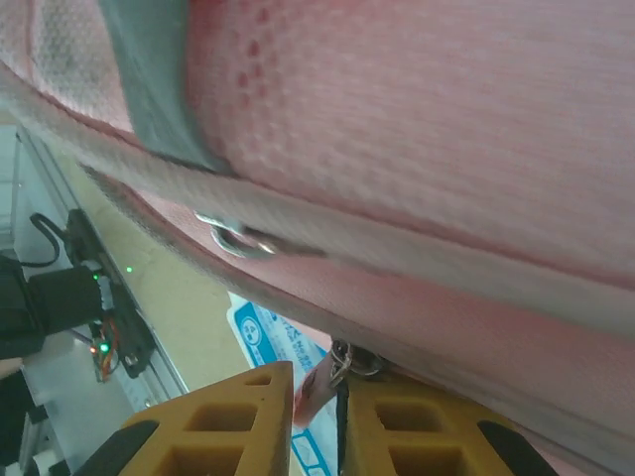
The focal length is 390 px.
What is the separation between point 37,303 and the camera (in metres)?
0.37

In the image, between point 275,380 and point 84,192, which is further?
point 84,192

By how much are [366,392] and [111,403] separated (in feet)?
1.72

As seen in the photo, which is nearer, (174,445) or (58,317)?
(174,445)

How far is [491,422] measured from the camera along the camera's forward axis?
0.06 metres

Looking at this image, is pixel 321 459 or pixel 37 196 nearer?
pixel 321 459

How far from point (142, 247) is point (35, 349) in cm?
13.8

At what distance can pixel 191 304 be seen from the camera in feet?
1.06

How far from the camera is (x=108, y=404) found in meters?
0.50

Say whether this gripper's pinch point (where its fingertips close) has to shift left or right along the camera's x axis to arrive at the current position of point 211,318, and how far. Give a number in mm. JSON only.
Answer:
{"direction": "left", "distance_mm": 82}

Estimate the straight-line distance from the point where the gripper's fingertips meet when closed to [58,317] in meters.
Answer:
0.38

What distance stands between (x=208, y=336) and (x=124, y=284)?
0.489ft

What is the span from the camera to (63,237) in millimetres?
462

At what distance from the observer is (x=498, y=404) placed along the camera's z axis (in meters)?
0.07

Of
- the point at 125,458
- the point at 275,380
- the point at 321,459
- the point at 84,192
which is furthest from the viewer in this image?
the point at 84,192

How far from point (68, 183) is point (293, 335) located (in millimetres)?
380

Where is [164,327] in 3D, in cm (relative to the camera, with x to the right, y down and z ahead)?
(-14.1, 8.6, 36.3)

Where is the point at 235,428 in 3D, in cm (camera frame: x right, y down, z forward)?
(-1.5, 3.6, 7.3)

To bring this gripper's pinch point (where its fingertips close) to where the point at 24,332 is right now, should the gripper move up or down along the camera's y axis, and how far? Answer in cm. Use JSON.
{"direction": "down", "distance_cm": 5.3}

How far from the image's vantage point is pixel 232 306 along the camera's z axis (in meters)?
0.28

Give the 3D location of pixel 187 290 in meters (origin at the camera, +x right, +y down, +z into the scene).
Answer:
(-0.107, 0.045, 0.325)

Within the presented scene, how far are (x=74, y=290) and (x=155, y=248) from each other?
11.5 centimetres

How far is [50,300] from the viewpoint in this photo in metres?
0.37

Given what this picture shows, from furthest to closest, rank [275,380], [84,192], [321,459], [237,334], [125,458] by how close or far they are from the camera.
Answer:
[84,192], [237,334], [321,459], [275,380], [125,458]

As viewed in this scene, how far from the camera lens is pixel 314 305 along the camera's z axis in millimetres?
77

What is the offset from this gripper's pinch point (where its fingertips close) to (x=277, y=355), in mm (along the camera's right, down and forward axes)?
(-26, 45, 163)

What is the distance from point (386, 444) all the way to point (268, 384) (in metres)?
0.03
